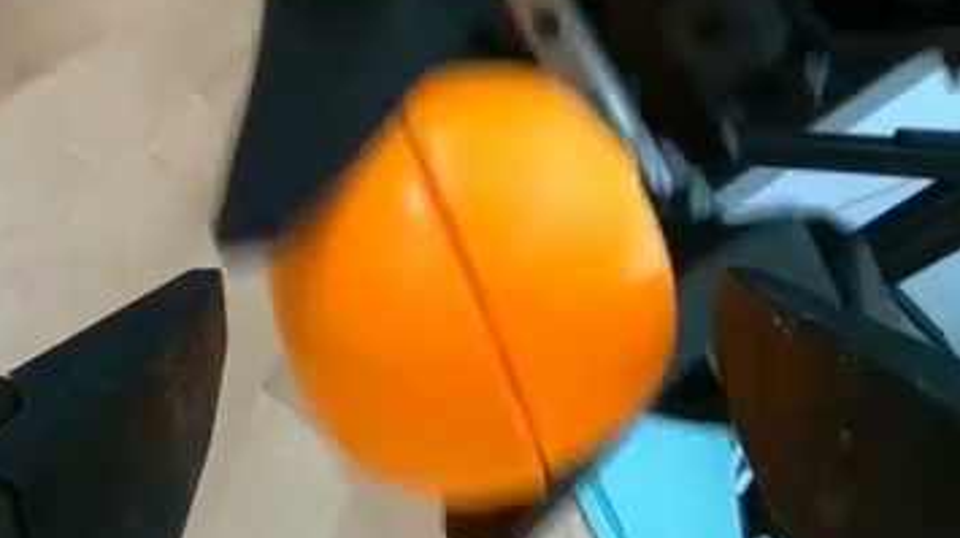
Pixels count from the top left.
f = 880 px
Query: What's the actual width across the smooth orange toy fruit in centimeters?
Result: 5.1cm
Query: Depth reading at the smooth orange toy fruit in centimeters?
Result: 10.2cm
